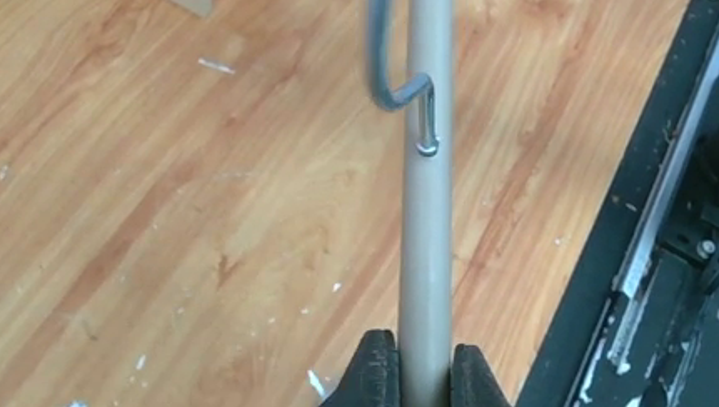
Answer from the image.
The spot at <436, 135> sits 14.9 cm from the camera.
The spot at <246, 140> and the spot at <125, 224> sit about 9.8 cm from each other.
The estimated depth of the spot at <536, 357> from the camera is 46.7 cm.
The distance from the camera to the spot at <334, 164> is 51.3 cm.
